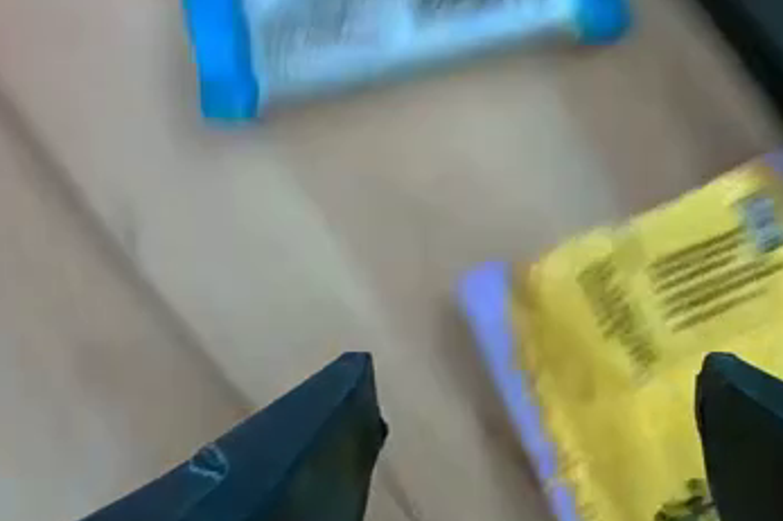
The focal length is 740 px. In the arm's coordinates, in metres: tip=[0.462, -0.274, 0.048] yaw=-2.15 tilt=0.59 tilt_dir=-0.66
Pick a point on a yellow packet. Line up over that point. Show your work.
Yellow packet: pixel (639, 407)
Spot straight below the gripper: (526, 400)
Error right in the picture: about 0.022 m
Error up in the picture: about -0.001 m
Picture right, in the arm's axes = (cos(yaw), sin(yaw)) = (cos(-2.15), sin(-2.15)) = (-0.547, -0.837)
Picture up, in the arm's axes = (-sin(yaw), cos(yaw)) = (0.837, -0.547)
Move = error right * picture right + error up * picture up = 0.022 * (-0.547, -0.837) + (-0.001) * (0.837, -0.547) = (-0.013, -0.018) m
Goal = tip + move = (0.462, -0.274) + (-0.013, -0.018) = (0.449, -0.292) m
Length of the move = sqrt((-0.013)^2 + (-0.018)^2) = 0.022 m
Lined up before the move (within 0.02 m)? 0.022 >= 0.02, so no
